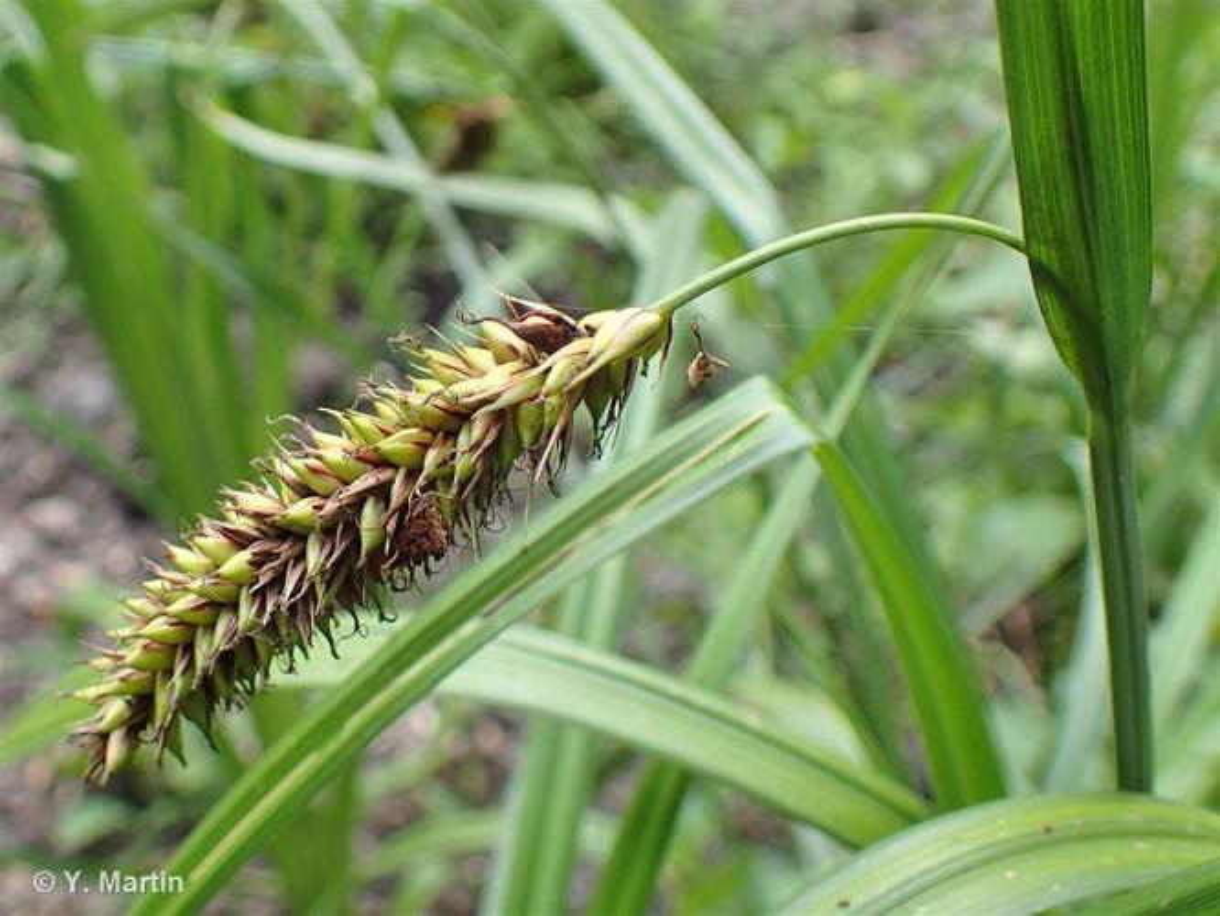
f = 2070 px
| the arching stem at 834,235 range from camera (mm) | 133 |
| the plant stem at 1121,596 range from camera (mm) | 156 |
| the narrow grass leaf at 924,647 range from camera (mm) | 174 |
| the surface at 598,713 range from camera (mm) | 177 |
